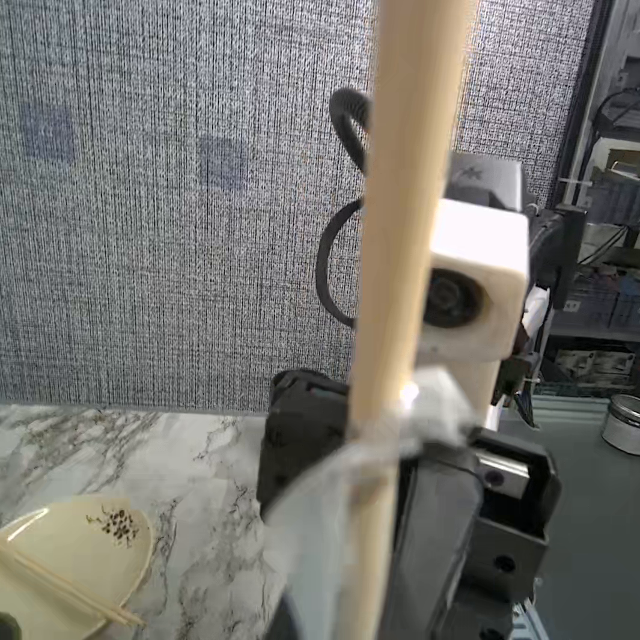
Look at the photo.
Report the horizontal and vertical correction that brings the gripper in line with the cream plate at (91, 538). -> left by 8.8in and down by 10.7in
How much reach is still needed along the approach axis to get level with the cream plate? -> about 6.7in
